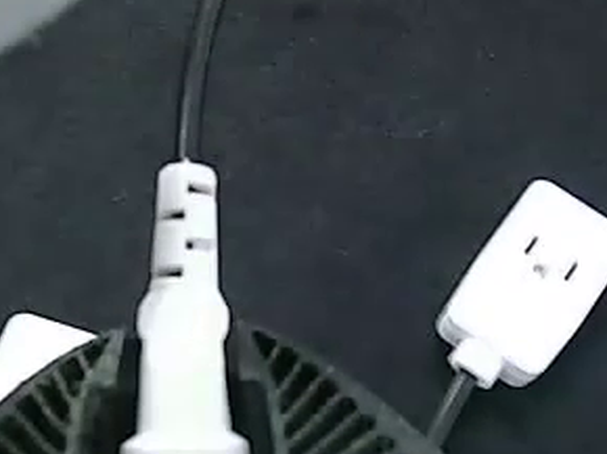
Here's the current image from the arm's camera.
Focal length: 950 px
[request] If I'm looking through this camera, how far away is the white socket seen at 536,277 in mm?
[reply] 247 millimetres
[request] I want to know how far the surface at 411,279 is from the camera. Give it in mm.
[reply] 263 millimetres
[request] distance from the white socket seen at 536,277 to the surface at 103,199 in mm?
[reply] 118 millimetres
